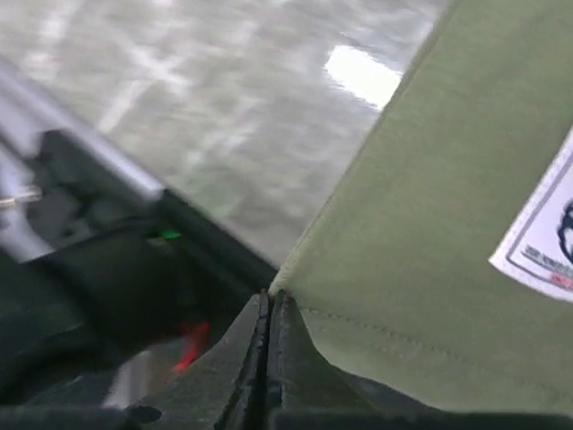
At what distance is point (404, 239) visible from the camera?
0.188 metres

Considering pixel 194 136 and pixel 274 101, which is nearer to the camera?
pixel 274 101

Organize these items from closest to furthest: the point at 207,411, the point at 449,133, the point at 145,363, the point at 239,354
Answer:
the point at 207,411 → the point at 239,354 → the point at 449,133 → the point at 145,363

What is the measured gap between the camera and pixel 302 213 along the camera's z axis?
0.261m

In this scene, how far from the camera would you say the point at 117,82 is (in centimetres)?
29.6

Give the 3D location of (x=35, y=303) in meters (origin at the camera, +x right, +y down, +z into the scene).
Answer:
(-0.089, 0.032, 0.203)

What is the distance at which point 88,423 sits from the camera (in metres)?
0.033

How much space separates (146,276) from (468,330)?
0.487 ft

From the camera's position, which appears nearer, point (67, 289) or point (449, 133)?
point (449, 133)

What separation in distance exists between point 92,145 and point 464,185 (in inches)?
8.33

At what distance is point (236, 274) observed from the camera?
283 mm

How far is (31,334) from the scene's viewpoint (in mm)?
192

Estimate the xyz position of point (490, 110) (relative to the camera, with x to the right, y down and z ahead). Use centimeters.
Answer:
(6.3, -3.2, 17.7)

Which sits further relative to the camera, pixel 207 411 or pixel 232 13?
pixel 232 13

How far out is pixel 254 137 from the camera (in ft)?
0.865

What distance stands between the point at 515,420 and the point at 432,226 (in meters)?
0.158

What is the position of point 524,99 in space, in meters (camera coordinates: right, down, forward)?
(0.072, -0.035, 0.175)

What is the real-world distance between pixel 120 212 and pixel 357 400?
0.813 ft

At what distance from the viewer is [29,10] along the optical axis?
1.034ft

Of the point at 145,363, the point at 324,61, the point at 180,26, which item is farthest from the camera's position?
the point at 145,363

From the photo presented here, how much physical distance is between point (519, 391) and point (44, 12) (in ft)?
0.965

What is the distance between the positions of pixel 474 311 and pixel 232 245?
0.422 ft

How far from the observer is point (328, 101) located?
24.1cm
